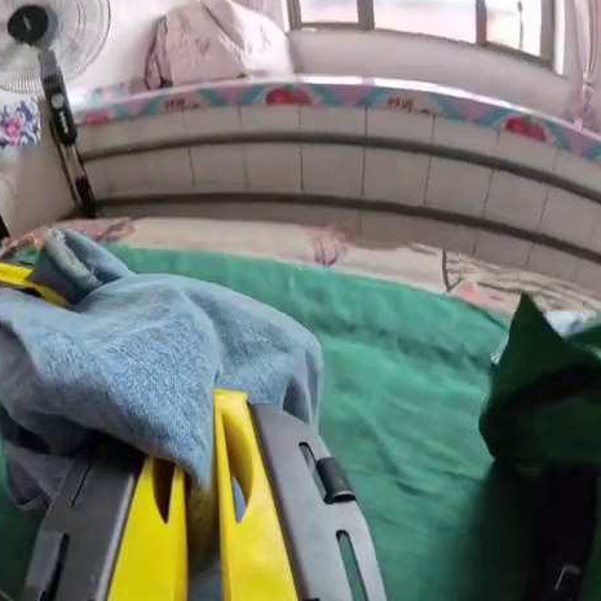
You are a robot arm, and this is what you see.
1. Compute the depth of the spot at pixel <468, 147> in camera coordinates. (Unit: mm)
1313 millimetres.
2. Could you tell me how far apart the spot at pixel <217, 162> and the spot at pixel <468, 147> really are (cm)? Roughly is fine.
100 centimetres.
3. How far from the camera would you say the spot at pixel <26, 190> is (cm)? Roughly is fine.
139 centimetres.
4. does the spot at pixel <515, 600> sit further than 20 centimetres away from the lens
Yes.
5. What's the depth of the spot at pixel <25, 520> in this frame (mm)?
337 millimetres.
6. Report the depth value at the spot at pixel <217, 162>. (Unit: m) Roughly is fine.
1.56 metres.
